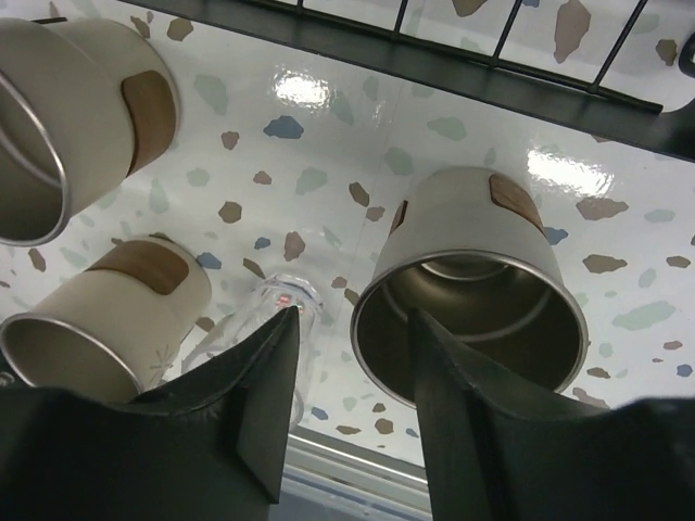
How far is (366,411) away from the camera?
31.0cm

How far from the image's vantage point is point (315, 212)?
0.23 m

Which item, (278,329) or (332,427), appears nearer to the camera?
(278,329)

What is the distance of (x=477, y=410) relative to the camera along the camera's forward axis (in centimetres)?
6.4

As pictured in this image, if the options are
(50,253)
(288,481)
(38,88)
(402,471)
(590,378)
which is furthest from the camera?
(288,481)

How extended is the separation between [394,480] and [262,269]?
0.22 m

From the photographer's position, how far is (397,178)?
20.5 cm

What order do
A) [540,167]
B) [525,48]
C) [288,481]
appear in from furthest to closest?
[288,481] > [540,167] > [525,48]

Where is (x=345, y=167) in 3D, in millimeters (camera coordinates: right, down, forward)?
(-5, -48, 207)

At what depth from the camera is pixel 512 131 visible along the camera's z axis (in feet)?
0.60

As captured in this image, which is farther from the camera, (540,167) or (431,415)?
(540,167)

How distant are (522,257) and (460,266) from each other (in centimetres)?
9.6

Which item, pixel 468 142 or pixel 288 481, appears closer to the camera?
pixel 468 142

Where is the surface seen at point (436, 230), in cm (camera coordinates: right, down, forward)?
(2.6, -1.2, 14.2)

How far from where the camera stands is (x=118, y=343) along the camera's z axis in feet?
0.65

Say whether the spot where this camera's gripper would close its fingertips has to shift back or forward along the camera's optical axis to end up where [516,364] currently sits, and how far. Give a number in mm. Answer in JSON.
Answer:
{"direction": "forward", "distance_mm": 23}

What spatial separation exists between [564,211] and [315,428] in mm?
244

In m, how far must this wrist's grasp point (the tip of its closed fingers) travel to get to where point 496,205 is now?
0.07

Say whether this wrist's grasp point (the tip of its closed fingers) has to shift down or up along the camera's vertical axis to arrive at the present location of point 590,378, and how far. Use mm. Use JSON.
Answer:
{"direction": "down", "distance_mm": 47}

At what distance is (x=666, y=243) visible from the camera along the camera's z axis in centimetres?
19.4

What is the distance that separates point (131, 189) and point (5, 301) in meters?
0.18

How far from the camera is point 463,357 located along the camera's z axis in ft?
0.32

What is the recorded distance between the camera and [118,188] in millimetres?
244

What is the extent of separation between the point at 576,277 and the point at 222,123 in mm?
192

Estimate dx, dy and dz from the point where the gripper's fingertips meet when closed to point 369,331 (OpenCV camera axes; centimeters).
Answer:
(0.7, 0.7, 1.6)

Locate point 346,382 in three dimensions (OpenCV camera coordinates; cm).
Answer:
(-0.6, 8.0, 29.7)

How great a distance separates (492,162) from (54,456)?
0.620ft
